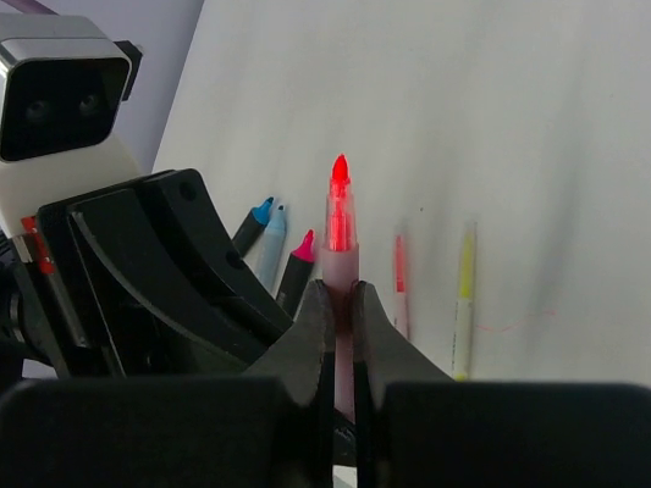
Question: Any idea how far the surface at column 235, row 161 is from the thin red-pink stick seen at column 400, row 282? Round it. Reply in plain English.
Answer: About 31 cm apart.

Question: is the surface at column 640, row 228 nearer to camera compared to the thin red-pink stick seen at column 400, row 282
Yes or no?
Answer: Yes

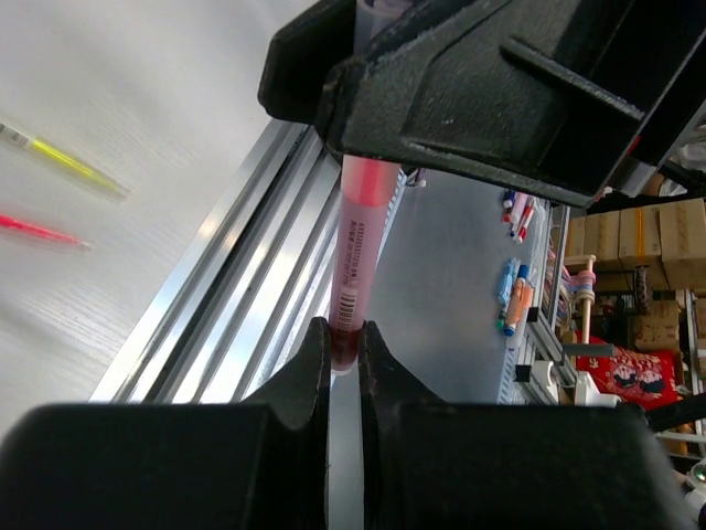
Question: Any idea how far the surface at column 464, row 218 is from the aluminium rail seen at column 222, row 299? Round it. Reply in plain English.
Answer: About 41 cm apart.

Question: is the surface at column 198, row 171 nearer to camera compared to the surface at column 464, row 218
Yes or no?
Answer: Yes

